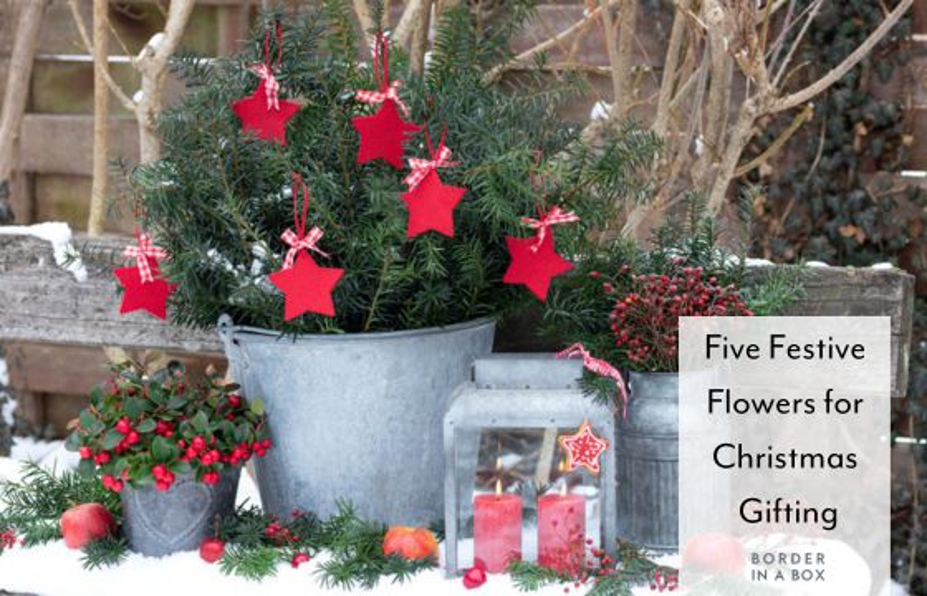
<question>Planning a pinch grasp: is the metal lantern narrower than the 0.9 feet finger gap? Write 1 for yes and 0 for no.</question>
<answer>1</answer>
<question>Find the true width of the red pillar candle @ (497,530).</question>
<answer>0.2 feet.</answer>
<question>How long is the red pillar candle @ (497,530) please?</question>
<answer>0.3 feet.</answer>
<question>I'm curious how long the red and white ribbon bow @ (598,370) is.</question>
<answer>0.3 feet.</answer>
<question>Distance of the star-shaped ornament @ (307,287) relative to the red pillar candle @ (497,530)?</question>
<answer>1.2 feet.</answer>
